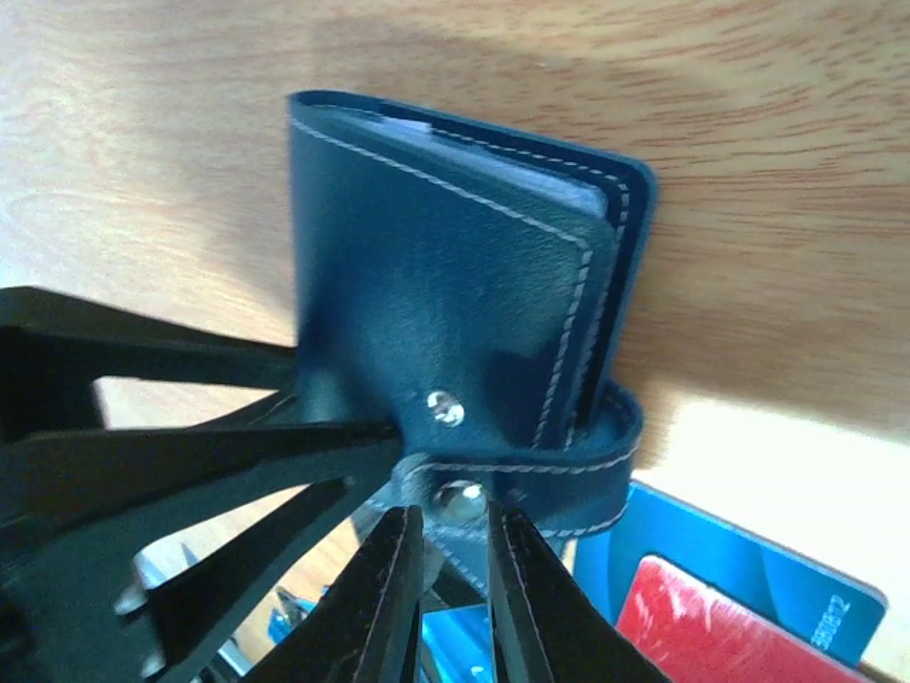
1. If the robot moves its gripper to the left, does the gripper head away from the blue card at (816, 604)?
yes
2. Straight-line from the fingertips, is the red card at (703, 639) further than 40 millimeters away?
yes
